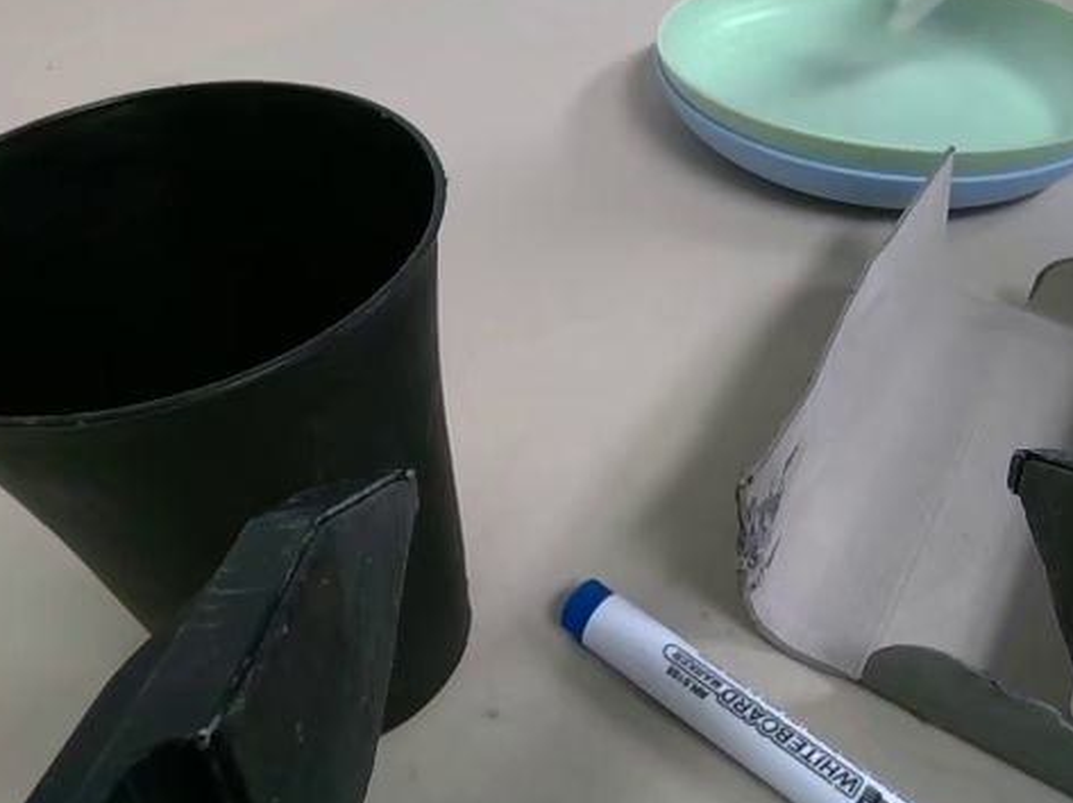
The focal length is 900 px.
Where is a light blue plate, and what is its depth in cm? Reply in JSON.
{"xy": [815, 178], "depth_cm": 31.6}
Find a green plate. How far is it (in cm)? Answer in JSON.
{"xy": [790, 57], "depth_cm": 40.6}
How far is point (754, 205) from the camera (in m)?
0.33
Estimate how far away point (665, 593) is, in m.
0.22
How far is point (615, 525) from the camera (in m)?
0.23
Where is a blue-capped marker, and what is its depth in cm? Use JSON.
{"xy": [831, 790], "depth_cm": 17.8}
